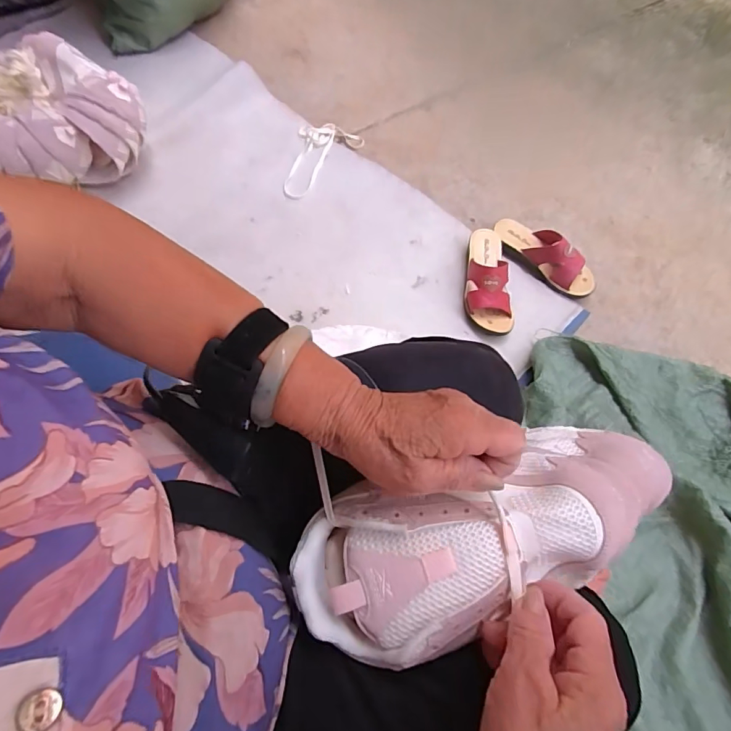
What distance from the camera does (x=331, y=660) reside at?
1.009 feet

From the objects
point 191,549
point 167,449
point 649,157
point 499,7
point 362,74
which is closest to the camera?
point 191,549

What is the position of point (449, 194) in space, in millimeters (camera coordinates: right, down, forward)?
(186, -377, 1001)

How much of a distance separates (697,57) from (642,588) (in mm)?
1343

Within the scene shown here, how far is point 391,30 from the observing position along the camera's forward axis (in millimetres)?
1199

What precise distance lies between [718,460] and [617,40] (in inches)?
45.51

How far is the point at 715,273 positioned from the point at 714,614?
658mm

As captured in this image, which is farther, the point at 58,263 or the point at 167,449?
the point at 167,449

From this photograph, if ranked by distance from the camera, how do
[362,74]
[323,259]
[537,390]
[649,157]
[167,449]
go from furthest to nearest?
[362,74]
[649,157]
[323,259]
[537,390]
[167,449]

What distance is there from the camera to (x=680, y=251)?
0.97 m

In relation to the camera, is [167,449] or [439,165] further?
[439,165]

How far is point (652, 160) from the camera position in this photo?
3.373 feet

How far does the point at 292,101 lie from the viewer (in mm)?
1138

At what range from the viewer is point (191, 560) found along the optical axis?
260 millimetres

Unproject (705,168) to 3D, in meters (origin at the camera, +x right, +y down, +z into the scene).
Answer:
(0.804, -0.466, 1.074)

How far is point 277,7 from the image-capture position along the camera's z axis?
1.26 metres

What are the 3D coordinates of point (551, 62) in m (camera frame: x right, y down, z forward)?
(0.480, -0.785, 1.176)

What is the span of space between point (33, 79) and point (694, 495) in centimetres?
139.0

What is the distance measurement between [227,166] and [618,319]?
88.6cm

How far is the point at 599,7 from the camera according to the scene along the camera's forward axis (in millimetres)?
1319

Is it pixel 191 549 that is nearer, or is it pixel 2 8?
pixel 191 549

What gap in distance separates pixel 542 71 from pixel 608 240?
513mm

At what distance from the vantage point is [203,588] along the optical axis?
0.837 feet
